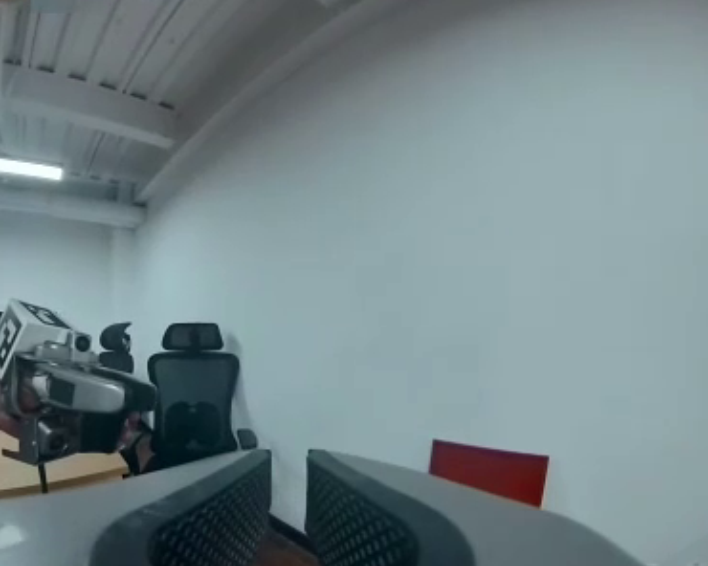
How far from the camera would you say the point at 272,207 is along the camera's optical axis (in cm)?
114.9

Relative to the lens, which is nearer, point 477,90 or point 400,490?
point 400,490

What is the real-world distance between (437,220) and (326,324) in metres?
0.472

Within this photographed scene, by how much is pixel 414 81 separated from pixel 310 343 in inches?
37.64

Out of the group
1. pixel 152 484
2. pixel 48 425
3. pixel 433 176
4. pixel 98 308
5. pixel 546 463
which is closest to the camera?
pixel 152 484

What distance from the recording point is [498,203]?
2.476 ft

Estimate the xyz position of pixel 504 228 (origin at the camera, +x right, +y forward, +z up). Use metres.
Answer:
(0.392, 0.744, 0.146)

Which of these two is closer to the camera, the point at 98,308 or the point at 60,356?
the point at 60,356

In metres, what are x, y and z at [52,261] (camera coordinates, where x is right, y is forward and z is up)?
(-2.131, 1.415, 0.246)

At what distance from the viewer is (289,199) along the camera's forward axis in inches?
43.46

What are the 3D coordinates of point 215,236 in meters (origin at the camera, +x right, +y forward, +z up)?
(-0.675, 1.327, 0.248)

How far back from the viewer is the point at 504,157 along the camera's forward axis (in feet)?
2.481

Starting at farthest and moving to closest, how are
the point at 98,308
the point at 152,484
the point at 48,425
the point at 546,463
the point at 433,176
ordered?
1. the point at 98,308
2. the point at 433,176
3. the point at 546,463
4. the point at 48,425
5. the point at 152,484

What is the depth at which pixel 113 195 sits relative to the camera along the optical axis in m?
1.762

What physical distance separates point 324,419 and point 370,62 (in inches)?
51.55

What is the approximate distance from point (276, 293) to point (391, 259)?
1.541 feet

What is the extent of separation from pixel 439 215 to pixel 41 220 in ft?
8.304

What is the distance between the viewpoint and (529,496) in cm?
59.9

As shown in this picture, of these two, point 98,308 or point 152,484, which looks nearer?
point 152,484

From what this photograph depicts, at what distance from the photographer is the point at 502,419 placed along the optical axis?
0.679m

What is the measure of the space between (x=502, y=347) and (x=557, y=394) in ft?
0.598

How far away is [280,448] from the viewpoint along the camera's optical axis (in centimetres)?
98.7

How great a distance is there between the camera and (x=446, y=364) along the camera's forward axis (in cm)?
76.8
